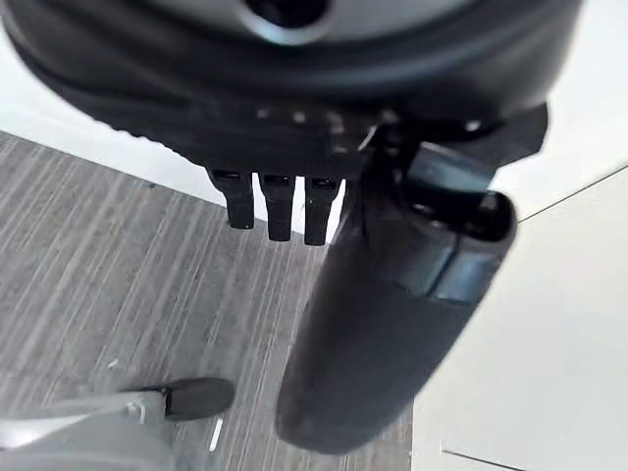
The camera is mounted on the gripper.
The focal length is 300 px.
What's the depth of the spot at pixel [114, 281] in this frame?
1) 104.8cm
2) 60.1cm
2) 60.1cm
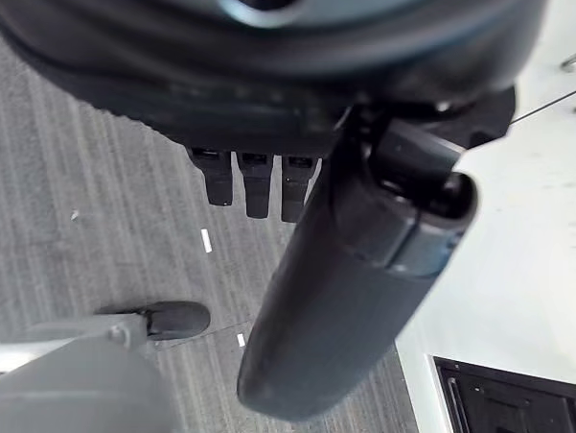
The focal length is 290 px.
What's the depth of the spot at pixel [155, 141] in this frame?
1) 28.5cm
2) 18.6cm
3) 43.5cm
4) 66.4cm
4) 66.4cm
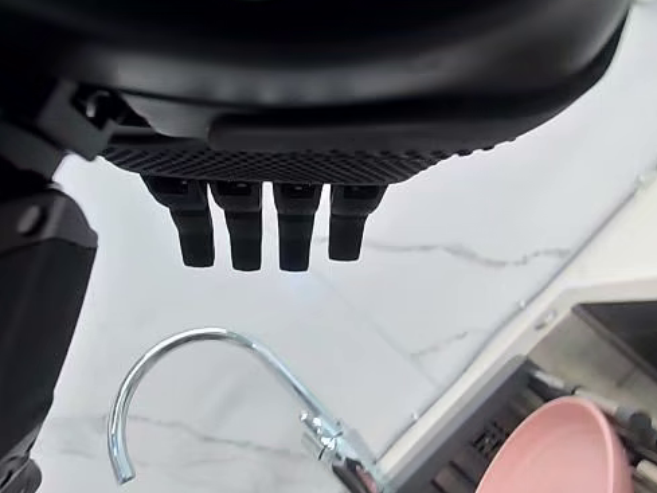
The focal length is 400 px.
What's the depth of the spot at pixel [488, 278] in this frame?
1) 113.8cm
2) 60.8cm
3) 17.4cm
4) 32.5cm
2) 60.8cm
